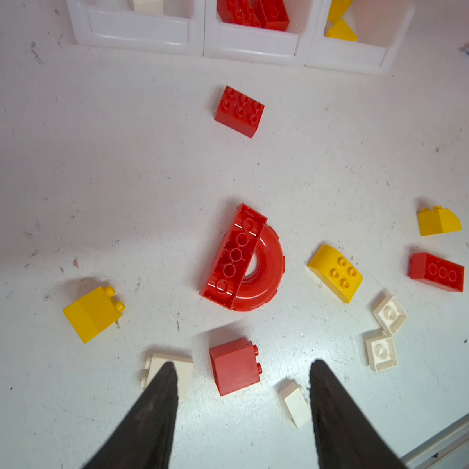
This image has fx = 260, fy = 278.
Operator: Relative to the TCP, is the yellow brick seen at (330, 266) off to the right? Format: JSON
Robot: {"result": true}
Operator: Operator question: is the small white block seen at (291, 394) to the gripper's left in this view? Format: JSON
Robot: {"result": false}
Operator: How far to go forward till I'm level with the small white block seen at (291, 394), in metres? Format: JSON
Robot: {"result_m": 0.104}
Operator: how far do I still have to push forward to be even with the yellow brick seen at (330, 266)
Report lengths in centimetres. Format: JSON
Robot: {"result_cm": 18.1}
